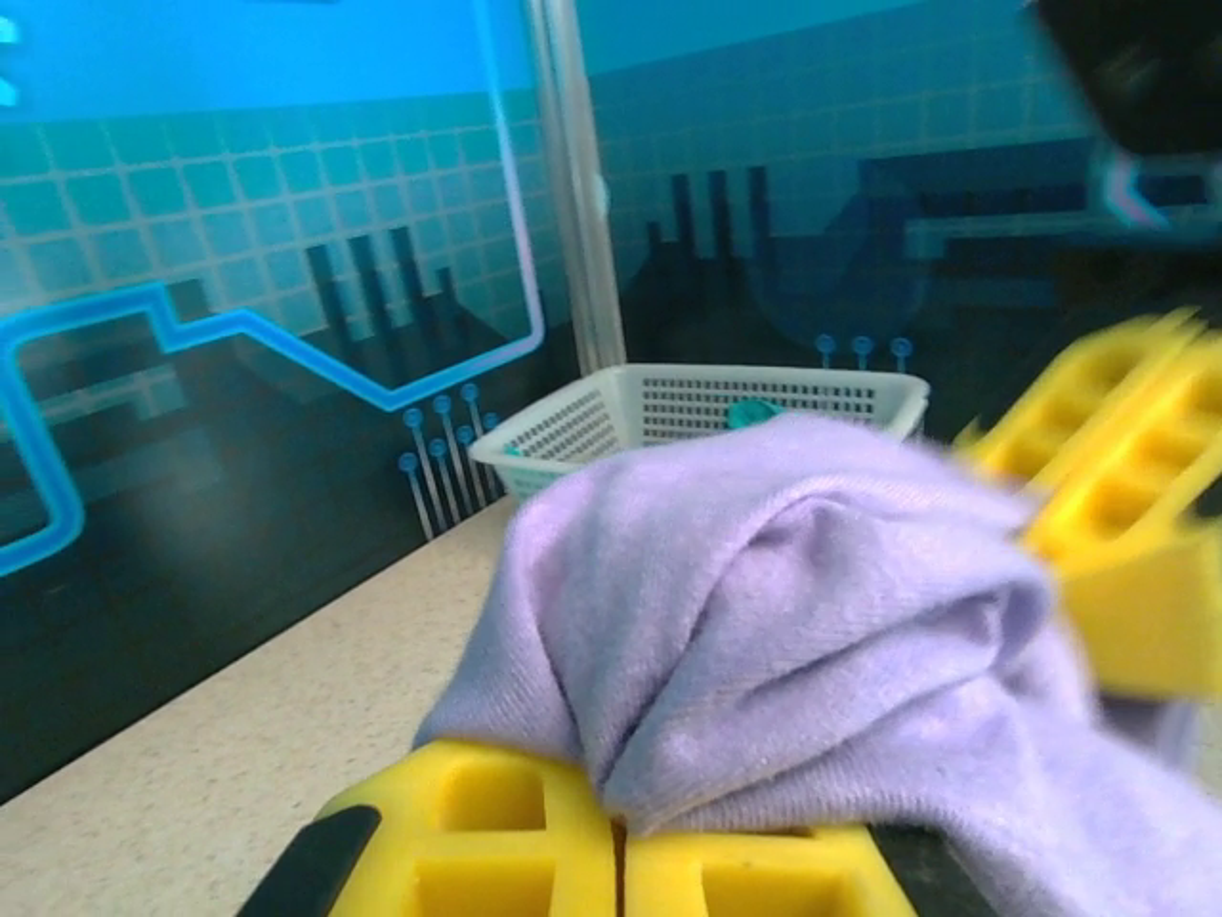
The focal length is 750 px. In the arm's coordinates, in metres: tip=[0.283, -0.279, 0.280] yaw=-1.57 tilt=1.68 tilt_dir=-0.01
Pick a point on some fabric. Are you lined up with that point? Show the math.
Fabric: at (783, 621)
Spot straight below the gripper: (620, 730)
Error right in the image ≈ 0.018 m
Error up in the image ≈ -0.019 m, after correcting for the viewing angle (in raw pixels, the point is above the landing spot)
Image right, in the arm's axes = (cos(yaw), sin(yaw)) = (cos(-1.57), sin(-1.57)) = (0.001, -1.000)
Image up, in the arm's axes = (-sin(yaw), cos(yaw)) = (1.000, 0.001)
Move = error right × image right + error up × image up = 0.018 × (0.001, -1.000) + (-0.019) × (1.000, 0.001) = (-0.019, -0.018) m
New position = tip + move = (0.283, -0.279) + (-0.019, -0.018) = (0.264, -0.297) m
Length of the move = √((-0.019)² + (-0.018)²) = 0.026 m
Lined up (within 0.02 m)? 0.026 ≥ 0.02, so no
